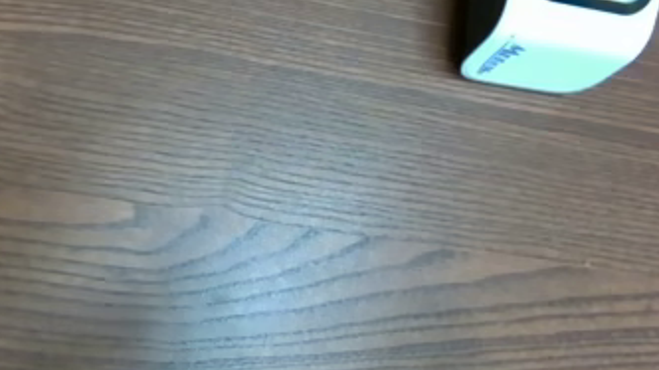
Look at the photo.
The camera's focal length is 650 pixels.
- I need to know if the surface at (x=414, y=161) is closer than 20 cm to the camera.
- no
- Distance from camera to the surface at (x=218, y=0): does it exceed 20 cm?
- yes
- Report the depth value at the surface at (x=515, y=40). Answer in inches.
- 14.4 in
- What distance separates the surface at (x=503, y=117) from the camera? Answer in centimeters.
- 41.7 cm
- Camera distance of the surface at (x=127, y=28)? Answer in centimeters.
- 34.6 cm
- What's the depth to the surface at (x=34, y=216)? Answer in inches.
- 12.3 in
